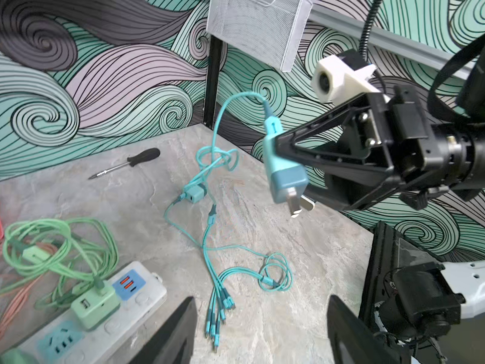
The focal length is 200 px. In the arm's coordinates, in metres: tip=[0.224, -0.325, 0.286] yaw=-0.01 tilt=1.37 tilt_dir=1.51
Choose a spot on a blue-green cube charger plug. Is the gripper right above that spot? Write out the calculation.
Blue-green cube charger plug: pixel (285, 176)
Spot straight below the gripper: below the image
Gap right in the image ~ 0.017 m
Gap up in the image ~ 0.081 m
Image right, in the arm's axes = (cos(yaw), sin(yaw)) = (cos(-0.01), sin(-0.01)) = (1.000, -0.010)
Image up, in the arm's axes = (-sin(yaw), cos(yaw)) = (0.010, 1.000)
Move = gap right * image right + gap up * image up = 0.017 * (1.000, -0.010) + 0.081 * (0.010, 1.000) = (0.018, 0.081) m
Target = tip + move = (0.224, -0.325) + (0.018, 0.081) = (0.242, -0.244) m
Distance to move = sqrt(0.018**2 + 0.081**2) = 0.083 m
Lined up (within 0.02 m)? 0.083 >= 0.02, so no
